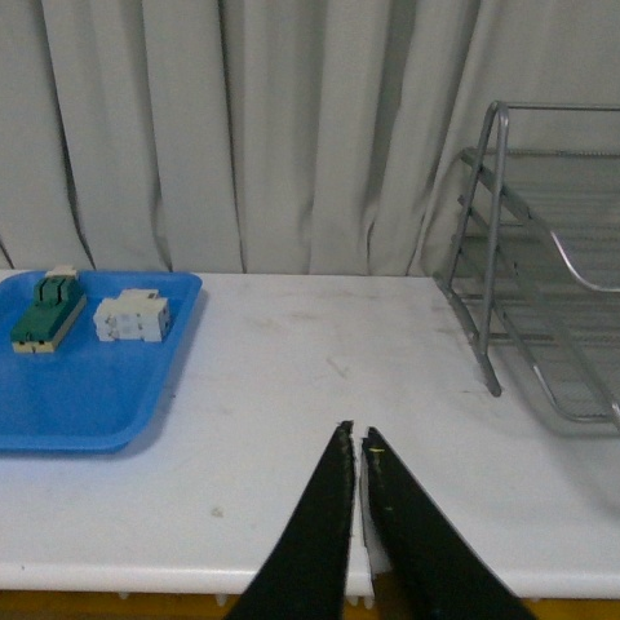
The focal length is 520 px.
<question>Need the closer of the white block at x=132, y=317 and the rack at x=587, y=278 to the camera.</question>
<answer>rack</answer>
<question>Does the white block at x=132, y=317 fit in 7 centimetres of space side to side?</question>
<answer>No</answer>
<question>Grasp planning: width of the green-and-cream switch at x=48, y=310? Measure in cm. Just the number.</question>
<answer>5.6</answer>
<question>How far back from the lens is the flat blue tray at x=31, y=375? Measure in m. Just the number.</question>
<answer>0.539</answer>
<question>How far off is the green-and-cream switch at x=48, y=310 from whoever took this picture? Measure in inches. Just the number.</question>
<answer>23.7</answer>
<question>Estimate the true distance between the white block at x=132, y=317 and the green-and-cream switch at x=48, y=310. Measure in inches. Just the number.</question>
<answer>4.3</answer>
